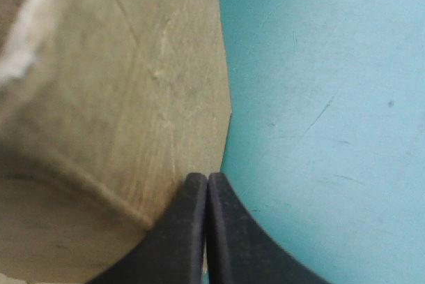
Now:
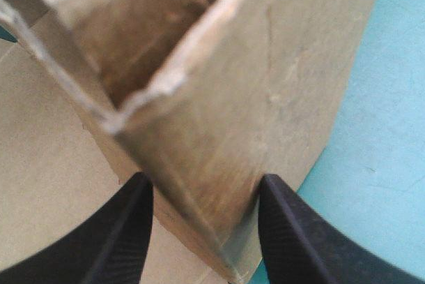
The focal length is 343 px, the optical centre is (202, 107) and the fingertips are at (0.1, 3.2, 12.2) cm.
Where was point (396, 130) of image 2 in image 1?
[288, 86]
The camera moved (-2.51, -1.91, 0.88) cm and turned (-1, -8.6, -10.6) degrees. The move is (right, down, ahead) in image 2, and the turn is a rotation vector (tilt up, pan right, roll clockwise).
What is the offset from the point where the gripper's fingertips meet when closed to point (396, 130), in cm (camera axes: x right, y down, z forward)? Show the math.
Same point in image 1: (288, 86)
Lens distortion: small
Without the rotation = (288, 86) rotated by (1, 8.6, 10.6) degrees = (348, 101)
Shift in x = 348 - 396 = -48 px
Pixels from centre = 348 - 202 = 146 px
Depth = (focal length * move right - pixels from centre * move ahead) / shift = (343 * (-2.51) - 146 * 0.88) / (-48) = (-860.93 - 128.48) / (-48) = -989.41 / (-48) = 20.6 cm
Right of the camera ≈ 11.5 cm
Down from the camera ≈ 1.4 cm
Offset = (right, down, depth) - fingertips = (11.5, 1.4, 20.6) - (0.1, 3.2, 12.2) = (11.4, -1.8, 8.4) cm
Is that point where the fingertips would close? no
